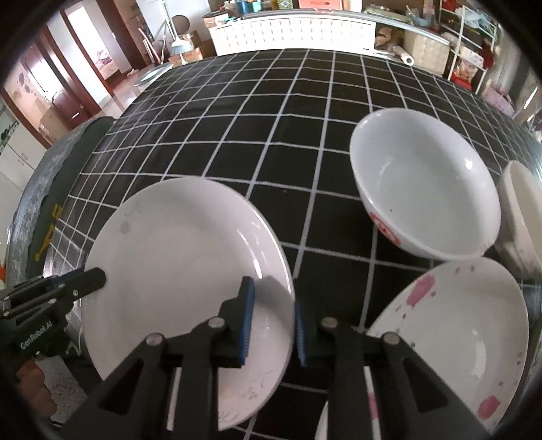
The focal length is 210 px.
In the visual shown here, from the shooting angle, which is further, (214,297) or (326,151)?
(326,151)

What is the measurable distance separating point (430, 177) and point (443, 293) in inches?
3.43

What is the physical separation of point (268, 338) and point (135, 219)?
0.458 feet

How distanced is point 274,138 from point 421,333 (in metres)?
0.201

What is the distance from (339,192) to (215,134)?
14.6 centimetres

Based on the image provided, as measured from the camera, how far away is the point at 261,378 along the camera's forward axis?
8.7 cm

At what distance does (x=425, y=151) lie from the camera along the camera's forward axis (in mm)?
118

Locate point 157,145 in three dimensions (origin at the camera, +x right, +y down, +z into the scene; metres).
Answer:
(-0.144, -0.106, 0.218)

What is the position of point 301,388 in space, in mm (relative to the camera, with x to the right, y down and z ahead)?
(19, 101, 102)

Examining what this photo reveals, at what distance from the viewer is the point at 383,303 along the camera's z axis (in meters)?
0.118

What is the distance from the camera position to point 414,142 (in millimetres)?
119

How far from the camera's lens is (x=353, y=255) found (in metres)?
0.134

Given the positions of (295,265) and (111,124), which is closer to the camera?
(295,265)

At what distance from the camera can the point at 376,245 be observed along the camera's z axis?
134mm

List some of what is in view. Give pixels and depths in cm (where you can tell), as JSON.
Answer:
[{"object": "cream bowl", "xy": [521, 216]}, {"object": "pink-speckled plate", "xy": [457, 332]}, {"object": "white bowl", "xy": [423, 189], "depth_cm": 12.3}]

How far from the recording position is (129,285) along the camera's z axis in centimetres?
14.0

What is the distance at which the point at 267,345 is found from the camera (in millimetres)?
94

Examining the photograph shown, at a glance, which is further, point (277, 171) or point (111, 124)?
point (111, 124)
